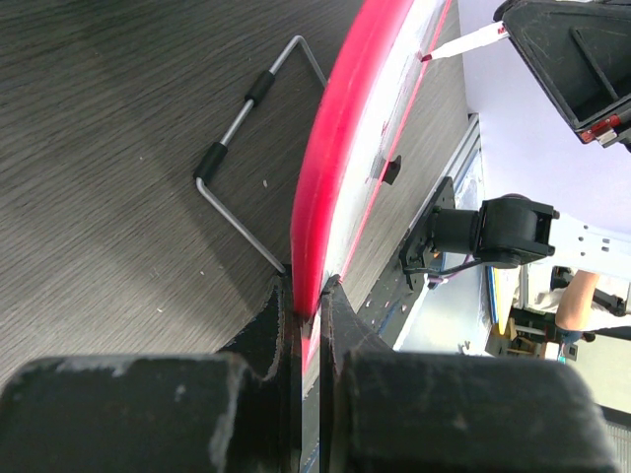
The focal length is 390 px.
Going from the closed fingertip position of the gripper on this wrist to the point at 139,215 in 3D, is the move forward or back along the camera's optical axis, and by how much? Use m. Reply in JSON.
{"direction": "forward", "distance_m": 0.057}

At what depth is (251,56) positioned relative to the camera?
0.854 ft

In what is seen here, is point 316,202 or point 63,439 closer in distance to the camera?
point 63,439

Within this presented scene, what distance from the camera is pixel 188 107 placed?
0.224 m

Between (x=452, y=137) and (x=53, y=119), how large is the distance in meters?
0.581

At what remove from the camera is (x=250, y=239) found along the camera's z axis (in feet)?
0.894

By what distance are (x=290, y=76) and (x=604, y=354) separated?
5.150 m

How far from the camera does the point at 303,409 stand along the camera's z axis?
34.9cm

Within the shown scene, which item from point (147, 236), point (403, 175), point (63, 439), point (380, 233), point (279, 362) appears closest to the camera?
point (63, 439)

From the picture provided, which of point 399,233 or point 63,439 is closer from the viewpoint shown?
point 63,439

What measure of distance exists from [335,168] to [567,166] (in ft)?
2.601

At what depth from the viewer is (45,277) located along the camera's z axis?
6.80 inches

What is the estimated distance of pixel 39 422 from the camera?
1.20 inches

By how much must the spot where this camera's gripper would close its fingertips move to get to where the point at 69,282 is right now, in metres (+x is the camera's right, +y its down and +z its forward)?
(-0.113, 0.002, 0.032)

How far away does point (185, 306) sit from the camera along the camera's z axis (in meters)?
0.236

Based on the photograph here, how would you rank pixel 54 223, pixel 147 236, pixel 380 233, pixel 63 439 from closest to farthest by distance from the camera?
1. pixel 63 439
2. pixel 54 223
3. pixel 147 236
4. pixel 380 233

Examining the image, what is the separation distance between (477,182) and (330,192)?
76.7 centimetres

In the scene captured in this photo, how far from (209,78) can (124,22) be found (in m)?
0.054

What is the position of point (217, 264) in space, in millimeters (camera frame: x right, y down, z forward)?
(-65, 17, 253)

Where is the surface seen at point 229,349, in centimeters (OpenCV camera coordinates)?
(-1.8, 2.3, 8.0)

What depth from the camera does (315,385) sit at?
0.360 m

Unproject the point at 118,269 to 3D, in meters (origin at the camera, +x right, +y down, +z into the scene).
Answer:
(-0.102, 0.016, 0.199)

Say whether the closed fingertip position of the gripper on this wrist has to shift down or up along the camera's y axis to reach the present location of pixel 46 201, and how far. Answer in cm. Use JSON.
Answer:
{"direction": "up", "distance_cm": 3.5}

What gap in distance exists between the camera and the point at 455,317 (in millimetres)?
735

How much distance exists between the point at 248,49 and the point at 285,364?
0.790ft

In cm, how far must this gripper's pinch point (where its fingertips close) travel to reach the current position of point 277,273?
15.4
